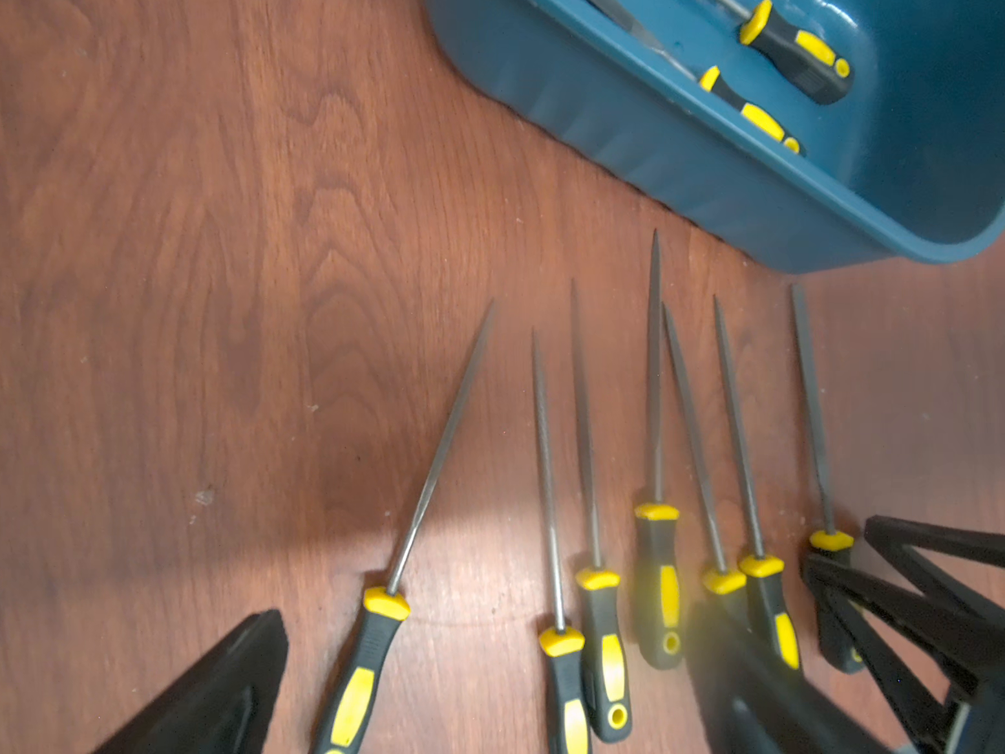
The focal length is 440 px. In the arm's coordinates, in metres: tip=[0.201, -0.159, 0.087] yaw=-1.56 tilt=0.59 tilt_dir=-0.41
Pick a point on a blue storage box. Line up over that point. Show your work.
Blue storage box: pixel (905, 181)
Going straight down, the gripper lands at: (439, 523)
Gap right in the image ≈ 0.213 m
Gap up in the image ≈ 0.139 m
Image right, in the arm's axes = (cos(yaw), sin(yaw)) = (cos(-1.56), sin(-1.56)) = (0.011, -1.000)
Image up, in the arm's axes = (-sin(yaw), cos(yaw)) = (1.000, 0.011)
Move = gap right × image right + gap up × image up = 0.213 × (0.011, -1.000) + 0.139 × (1.000, 0.011) = (0.141, -0.211) m
New position = tip + move = (0.201, -0.159) + (0.141, -0.211) = (0.342, -0.370) m
Length of the move = √(0.141² + (-0.211)²) = 0.254 m
Already lined up (within 0.02 m)? 0.254 ≥ 0.02, so no
